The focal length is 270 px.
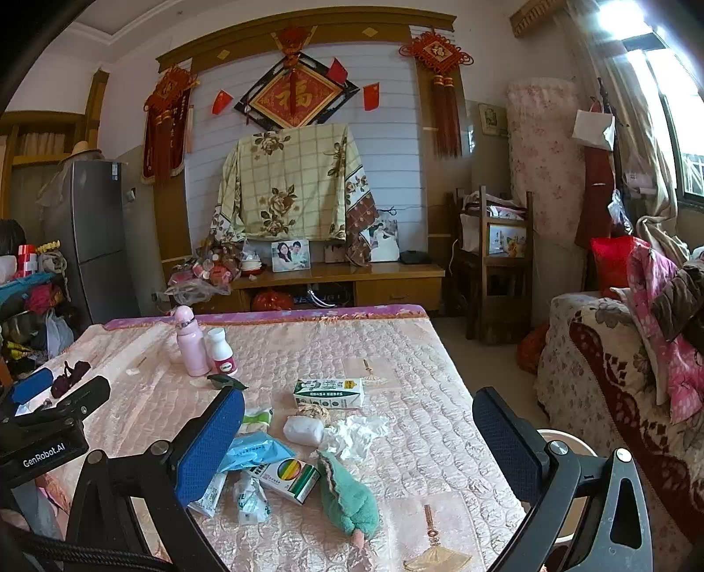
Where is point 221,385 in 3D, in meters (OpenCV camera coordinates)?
(-0.278, 0.152, 0.505)

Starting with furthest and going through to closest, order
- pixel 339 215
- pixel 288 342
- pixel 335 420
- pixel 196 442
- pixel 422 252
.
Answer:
pixel 422 252 > pixel 339 215 > pixel 288 342 > pixel 335 420 > pixel 196 442

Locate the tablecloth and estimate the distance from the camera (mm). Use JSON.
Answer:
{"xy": [440, 440], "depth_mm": 378}

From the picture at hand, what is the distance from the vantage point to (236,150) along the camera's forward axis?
1446mm

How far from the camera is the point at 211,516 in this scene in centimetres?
23.5

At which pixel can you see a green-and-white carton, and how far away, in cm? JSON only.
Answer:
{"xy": [329, 393], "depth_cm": 45.7}

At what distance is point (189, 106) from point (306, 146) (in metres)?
1.096

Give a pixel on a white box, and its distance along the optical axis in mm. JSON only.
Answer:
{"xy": [288, 478], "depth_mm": 283}

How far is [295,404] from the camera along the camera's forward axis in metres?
0.484

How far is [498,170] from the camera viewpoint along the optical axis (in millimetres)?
1630

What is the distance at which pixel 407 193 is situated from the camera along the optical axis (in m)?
1.716

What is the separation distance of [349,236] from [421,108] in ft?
3.656

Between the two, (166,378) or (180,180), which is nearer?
(166,378)

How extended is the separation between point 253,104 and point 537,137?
193.9cm

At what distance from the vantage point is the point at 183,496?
0.179 ft

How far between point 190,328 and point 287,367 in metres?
0.244

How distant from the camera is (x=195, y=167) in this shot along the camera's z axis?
1.564 meters

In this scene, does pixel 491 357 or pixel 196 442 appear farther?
pixel 491 357

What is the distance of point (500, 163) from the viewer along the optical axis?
1.611 meters

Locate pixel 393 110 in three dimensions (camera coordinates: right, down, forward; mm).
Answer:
(271, -1399, 1488)

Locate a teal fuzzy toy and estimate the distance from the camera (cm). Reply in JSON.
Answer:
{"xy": [348, 497], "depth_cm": 24.4}
